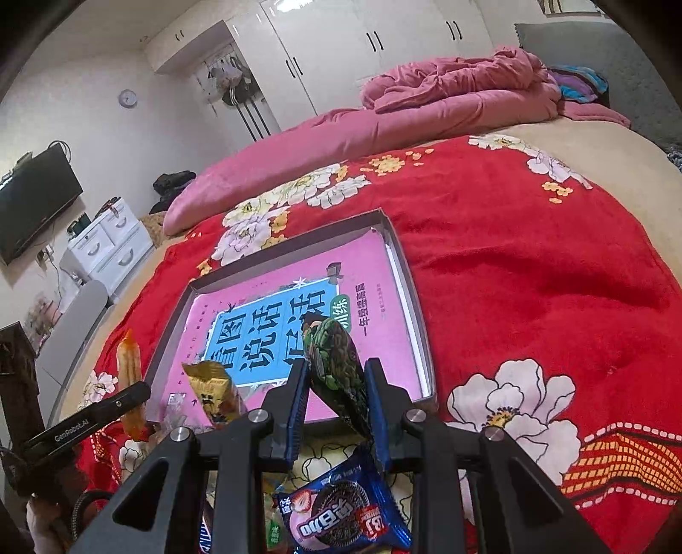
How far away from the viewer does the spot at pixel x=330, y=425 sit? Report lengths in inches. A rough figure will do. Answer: 6 in.
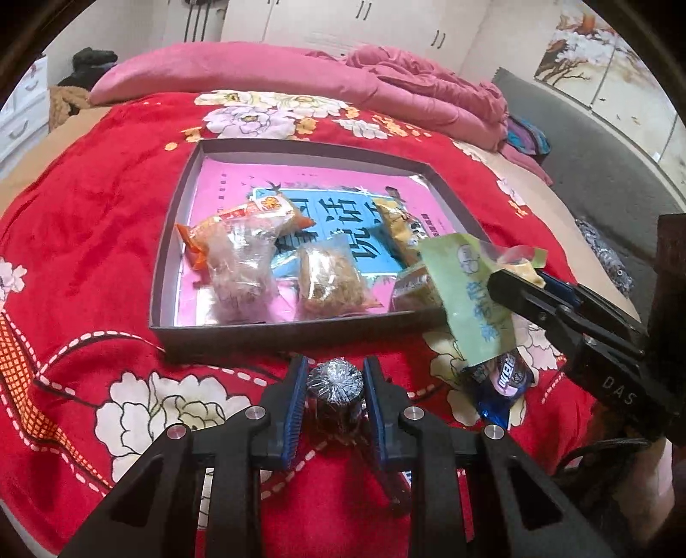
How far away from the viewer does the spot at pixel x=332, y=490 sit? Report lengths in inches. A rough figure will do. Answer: 4 in.
